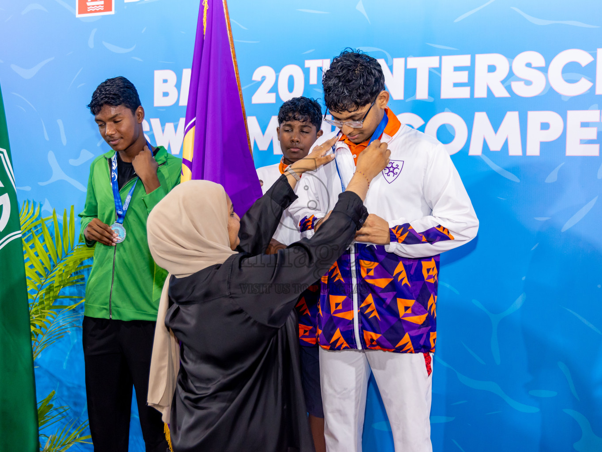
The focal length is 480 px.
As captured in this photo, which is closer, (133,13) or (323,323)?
(323,323)

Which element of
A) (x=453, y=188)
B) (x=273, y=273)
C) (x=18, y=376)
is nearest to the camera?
(x=273, y=273)

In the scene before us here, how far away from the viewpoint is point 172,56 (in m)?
2.70

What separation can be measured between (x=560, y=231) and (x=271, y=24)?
176 cm

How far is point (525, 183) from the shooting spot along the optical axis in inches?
86.3

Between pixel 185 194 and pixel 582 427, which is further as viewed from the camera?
pixel 582 427

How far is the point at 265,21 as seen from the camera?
8.28 ft

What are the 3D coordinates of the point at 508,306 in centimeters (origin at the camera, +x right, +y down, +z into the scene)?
(99, 38, 227)

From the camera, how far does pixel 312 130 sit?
2.33 metres

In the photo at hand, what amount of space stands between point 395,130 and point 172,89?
4.95 ft

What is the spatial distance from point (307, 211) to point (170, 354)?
706mm

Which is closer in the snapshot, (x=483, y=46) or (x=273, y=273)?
(x=273, y=273)

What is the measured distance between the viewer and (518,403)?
7.48 feet

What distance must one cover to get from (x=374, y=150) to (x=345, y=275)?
0.46 meters

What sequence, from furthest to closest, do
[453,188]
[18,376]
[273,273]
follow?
[18,376] > [453,188] > [273,273]

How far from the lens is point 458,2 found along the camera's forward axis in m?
2.22

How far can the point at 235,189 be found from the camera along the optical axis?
1934 millimetres

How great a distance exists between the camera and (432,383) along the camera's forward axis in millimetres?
2417

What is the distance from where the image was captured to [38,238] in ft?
8.60

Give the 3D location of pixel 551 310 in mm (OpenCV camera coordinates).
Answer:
(1172, 397, 2211)

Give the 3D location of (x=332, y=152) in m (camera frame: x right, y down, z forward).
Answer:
(0.12, -0.28, 1.81)

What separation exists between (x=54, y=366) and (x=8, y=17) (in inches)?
85.7

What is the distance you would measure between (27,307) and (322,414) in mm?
1362
